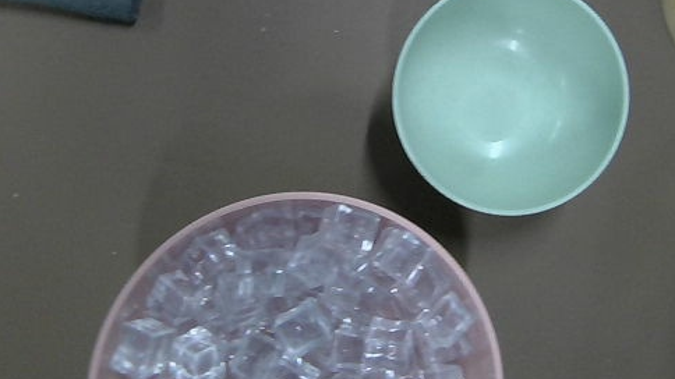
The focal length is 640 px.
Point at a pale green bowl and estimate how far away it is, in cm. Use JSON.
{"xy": [511, 95], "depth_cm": 41.0}
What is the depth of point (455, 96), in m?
0.405
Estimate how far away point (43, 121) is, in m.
0.397
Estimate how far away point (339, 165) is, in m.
0.410
